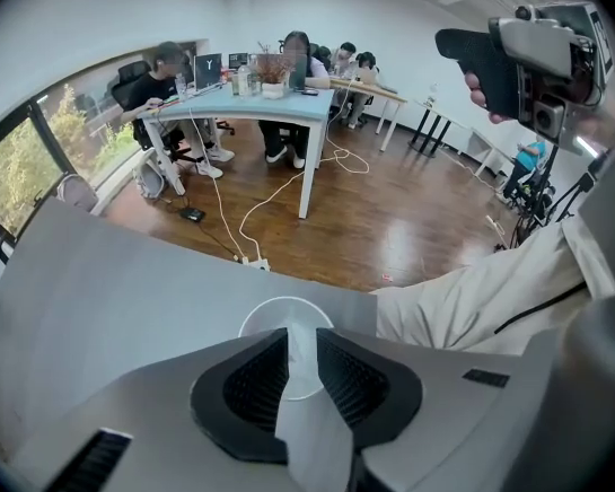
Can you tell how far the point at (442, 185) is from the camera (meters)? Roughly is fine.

Around 1.87 metres

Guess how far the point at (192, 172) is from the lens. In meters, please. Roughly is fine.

Around 1.34 metres

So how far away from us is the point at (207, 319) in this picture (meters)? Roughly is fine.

Around 0.17 metres

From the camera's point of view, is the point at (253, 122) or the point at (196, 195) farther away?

The point at (253, 122)

